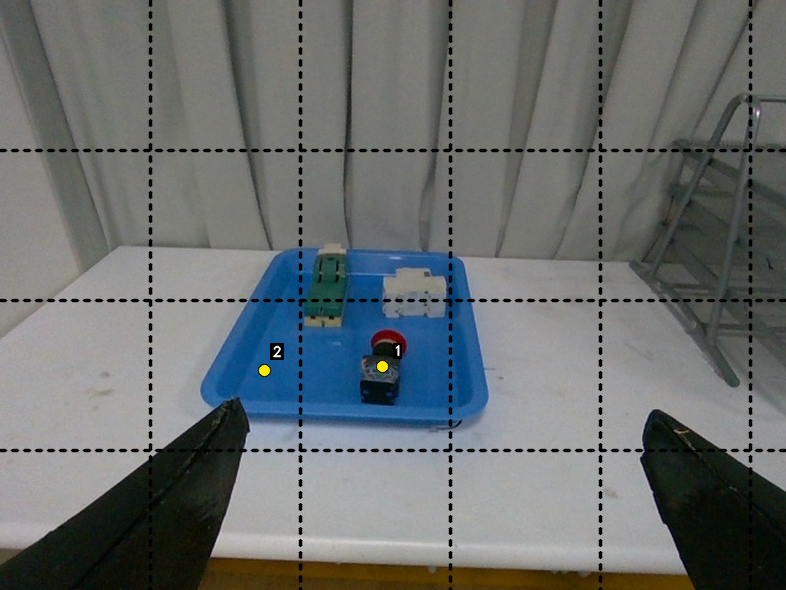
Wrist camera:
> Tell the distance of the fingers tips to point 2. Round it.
44 cm.
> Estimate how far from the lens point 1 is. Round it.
47 cm.
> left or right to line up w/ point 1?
Left.
